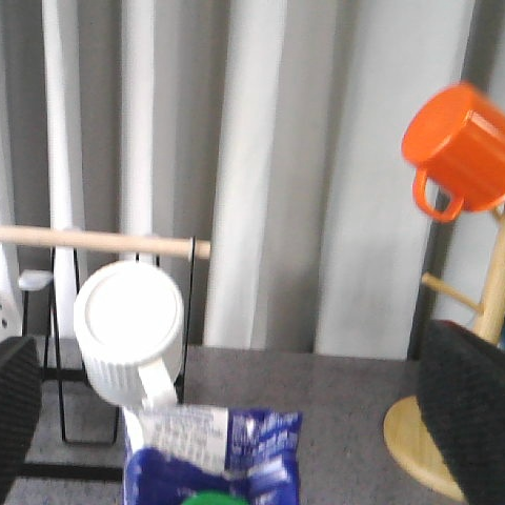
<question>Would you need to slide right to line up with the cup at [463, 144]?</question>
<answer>yes</answer>
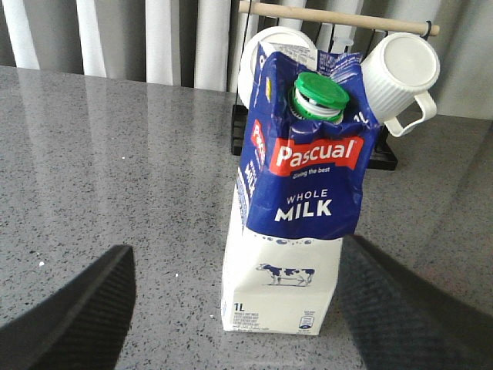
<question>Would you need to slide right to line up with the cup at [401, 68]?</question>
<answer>yes</answer>
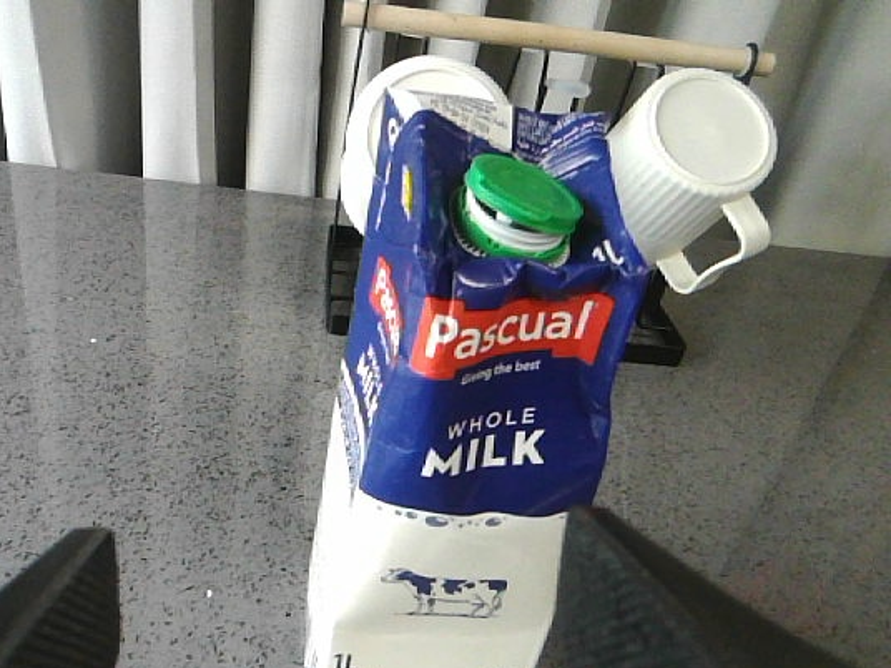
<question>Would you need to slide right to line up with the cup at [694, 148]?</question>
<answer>yes</answer>
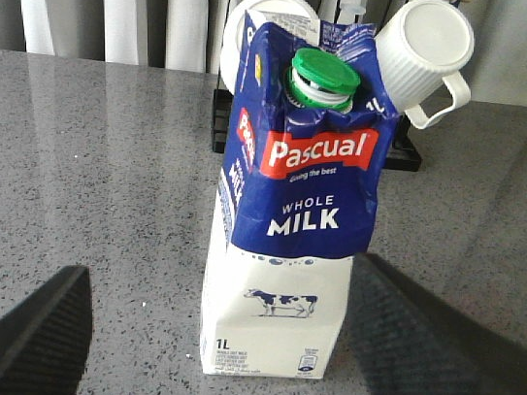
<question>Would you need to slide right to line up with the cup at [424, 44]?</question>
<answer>yes</answer>
